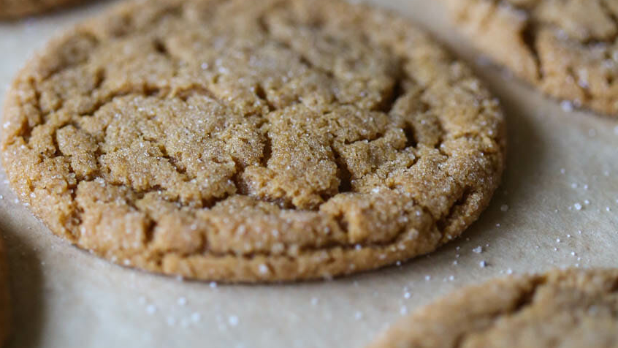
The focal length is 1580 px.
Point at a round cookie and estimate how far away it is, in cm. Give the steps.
Position in the image: (252, 134)
Endpoints: (3, 126), (502, 143)
Apparent span = sqrt((502 - 3)**2 + (143 - 126)**2) = 499 px
Actual span ~ 7.5 cm
Depth = focal length * actual span / apparent span = 1580 * 7.5 / 499 = 23.7 cm
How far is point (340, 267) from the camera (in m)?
0.222
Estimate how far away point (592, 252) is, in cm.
23.0
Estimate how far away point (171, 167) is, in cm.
23.2
